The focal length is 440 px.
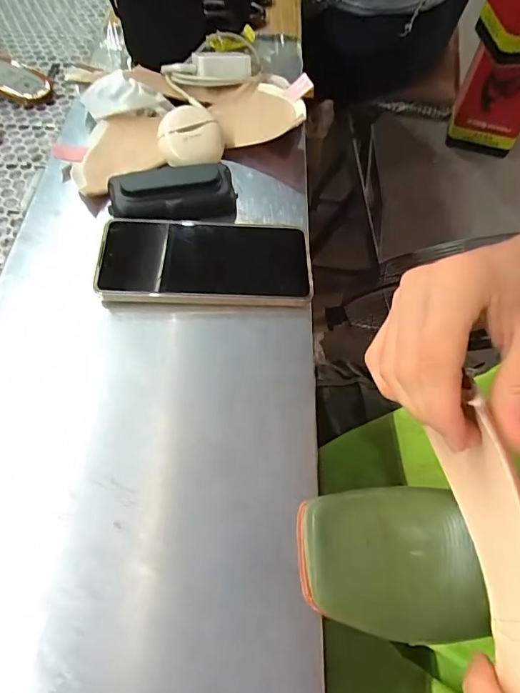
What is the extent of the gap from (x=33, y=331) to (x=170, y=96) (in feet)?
0.897

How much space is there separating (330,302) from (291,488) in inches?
37.98

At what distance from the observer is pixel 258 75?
0.444 meters

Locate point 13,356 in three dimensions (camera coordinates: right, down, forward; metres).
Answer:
(-0.173, 0.007, 0.307)

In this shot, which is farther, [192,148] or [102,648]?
[192,148]

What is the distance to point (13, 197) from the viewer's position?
0.415 meters

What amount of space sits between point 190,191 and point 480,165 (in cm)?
180.3

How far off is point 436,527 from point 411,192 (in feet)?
5.457

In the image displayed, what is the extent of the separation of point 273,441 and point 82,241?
0.231m

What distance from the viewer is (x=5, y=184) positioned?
0.422 m

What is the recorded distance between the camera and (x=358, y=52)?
2.354 ft

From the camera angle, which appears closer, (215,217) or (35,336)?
(35,336)

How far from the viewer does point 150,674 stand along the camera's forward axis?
0.223 meters

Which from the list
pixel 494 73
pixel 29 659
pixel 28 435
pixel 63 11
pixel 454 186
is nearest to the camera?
pixel 29 659

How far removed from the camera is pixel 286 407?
0.300 meters

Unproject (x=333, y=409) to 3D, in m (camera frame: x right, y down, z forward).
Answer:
(0.082, 0.070, 0.481)

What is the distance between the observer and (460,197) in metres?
1.809

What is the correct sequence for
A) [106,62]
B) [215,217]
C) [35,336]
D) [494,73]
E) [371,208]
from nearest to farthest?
1. [35,336]
2. [215,217]
3. [106,62]
4. [371,208]
5. [494,73]

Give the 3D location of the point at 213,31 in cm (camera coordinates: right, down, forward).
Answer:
(-5.4, -37.0, 51.2)

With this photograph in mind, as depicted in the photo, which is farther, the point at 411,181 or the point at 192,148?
the point at 411,181

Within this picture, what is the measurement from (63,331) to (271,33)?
0.450 meters

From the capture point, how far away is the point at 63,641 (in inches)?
8.88

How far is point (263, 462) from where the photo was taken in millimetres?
279
